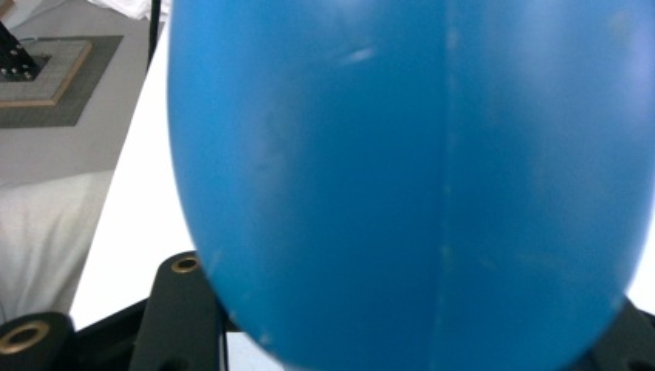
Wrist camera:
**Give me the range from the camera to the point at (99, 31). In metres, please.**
1.574 m

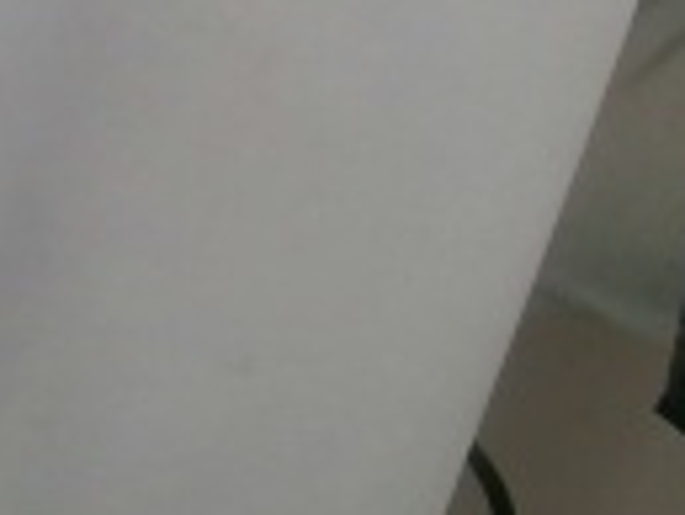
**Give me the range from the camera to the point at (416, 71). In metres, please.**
0.283 m

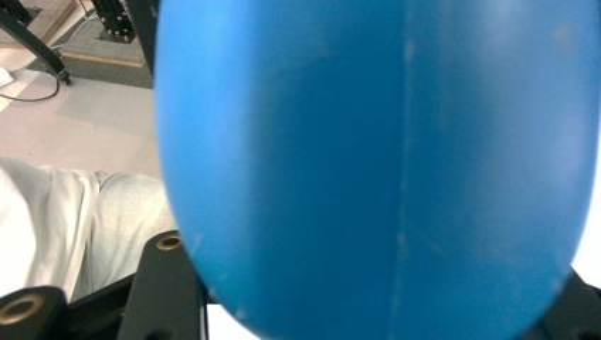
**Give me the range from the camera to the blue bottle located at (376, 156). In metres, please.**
0.051 m

